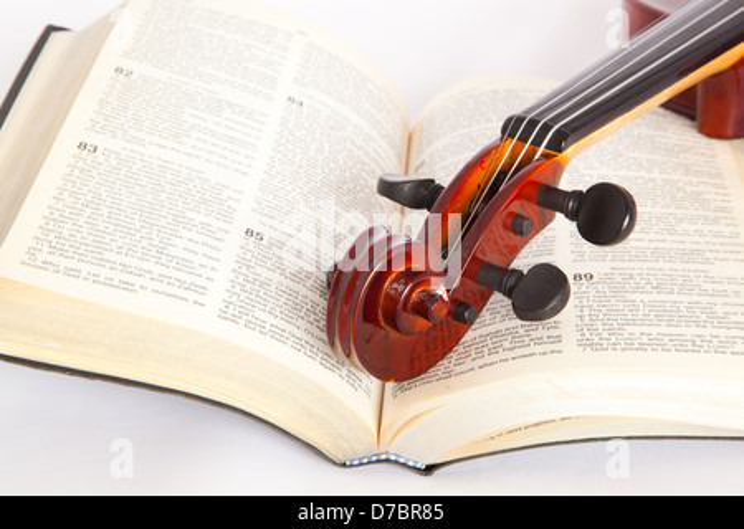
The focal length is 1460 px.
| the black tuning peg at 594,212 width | 2 cm |
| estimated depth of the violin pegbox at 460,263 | 55 cm |
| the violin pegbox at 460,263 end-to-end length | 12 cm |
